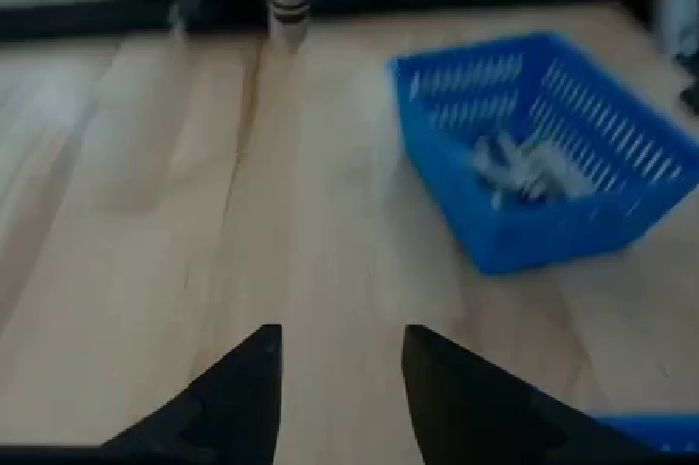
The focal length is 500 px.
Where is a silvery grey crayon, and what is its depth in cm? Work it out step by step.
Pixel: (295, 13)
Edges: (268, 14), (309, 14)
Size in pixels = 309 − 268 = 41 px
Physical size ≈ 3.7 cm
Depth = focal length × physical size ÷ size in pixels = 500 × 3.7 ÷ 41 = 45.1 cm
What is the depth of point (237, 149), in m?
0.360
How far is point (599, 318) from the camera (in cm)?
24.1
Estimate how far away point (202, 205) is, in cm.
32.3
